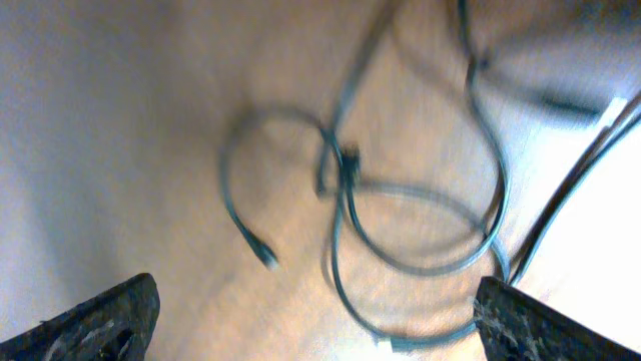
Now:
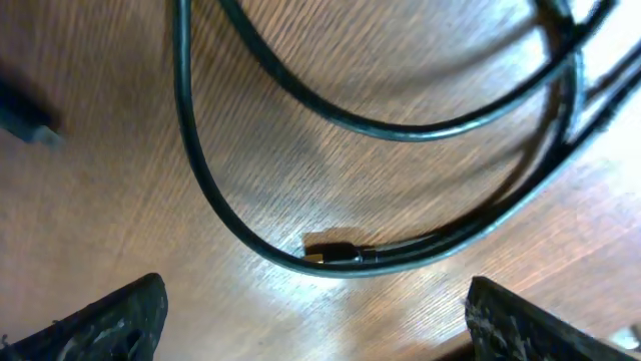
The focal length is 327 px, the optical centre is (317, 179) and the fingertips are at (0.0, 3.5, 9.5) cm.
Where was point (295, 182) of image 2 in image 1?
[376, 295]
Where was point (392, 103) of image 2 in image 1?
[419, 259]
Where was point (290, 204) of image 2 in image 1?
[374, 306]
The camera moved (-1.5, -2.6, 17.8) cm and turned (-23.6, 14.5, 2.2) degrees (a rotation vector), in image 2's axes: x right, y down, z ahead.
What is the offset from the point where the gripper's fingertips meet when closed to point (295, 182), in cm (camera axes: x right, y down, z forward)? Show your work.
In image 1: (376, 295)
Lens distortion: small
Corrected for the turn = (376, 295) rotated by (23.6, -14.5, -2.2) degrees = (292, 154)
Disparity in y = 154 - 182 = -28 px
Pixels from centre = 154 - 179 = -25 px
Depth = (focal length * move down - pixels from centre * move ahead) / disparity = (327 * (-2.6) - (-25) * 17.8) / (-28) = (-850.2 - (-445)) / (-28) = -405.2 / (-28) = 14.5 cm
Right of the camera = (x - centre x) * depth / focal length = (295 - 317) * 14.5 / 327 = -1.0 cm
Down from the camera = (y - centre y) * depth / focal length = (182 - 179) * 14.5 / 327 = 0.1 cm
From the fingertips = (right, down, depth) - fingertips = (-1.0, 0.1, 14.5) - (0.0, 3.5, 9.5) = (-1.0, -3.4, 5.0) cm
Between the fingers? no
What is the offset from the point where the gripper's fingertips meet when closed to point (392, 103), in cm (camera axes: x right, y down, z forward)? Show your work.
In image 1: (419, 259)
Lens distortion: small
Corrected for the turn = (419, 259) rotated by (23.6, -14.5, -2.2) degrees = (332, 119)
Disparity in x = 332 - 392 = -60 px
Pixels from centre = 332 - 317 = 15 px
Depth = (focal length * move right - pixels from centre * move ahead) / disparity = (327 * (-1.5) - 15 * 17.8) / (-60) = (-490.5 - 267) / (-60) = -757.5 / (-60) = 12.6 cm
Right of the camera = (x - centre x) * depth / focal length = (392 - 317) * 12.6 / 327 = 2.9 cm
Down from the camera = (y - centre y) * depth / focal length = (103 - 179) * 12.6 / 327 = -2.9 cm
From the fingertips = (right, down, depth) - fingertips = (2.9, -2.9, 12.6) - (0.0, 3.5, 9.5) = (2.9, -6.4, 3.1) cm
Between the fingers? no
